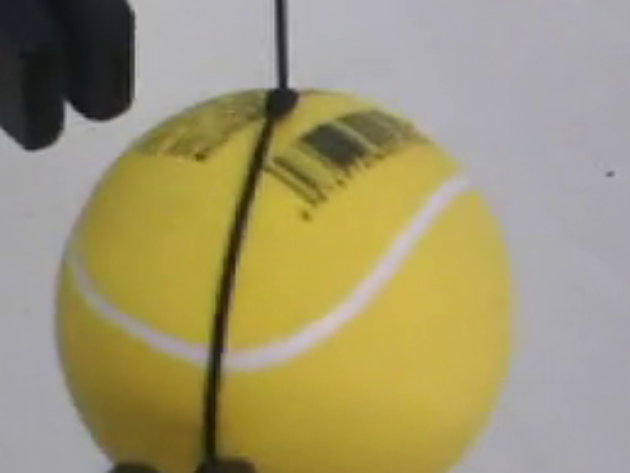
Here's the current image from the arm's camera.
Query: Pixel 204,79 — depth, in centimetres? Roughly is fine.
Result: 48 cm
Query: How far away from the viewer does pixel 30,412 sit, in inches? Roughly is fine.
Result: 13 in
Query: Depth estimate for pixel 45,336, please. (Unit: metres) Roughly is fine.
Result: 0.35 m
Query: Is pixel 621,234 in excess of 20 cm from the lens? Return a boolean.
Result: true
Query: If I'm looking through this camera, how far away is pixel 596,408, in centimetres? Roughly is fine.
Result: 34 cm
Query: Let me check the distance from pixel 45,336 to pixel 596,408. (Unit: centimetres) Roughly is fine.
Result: 16 cm
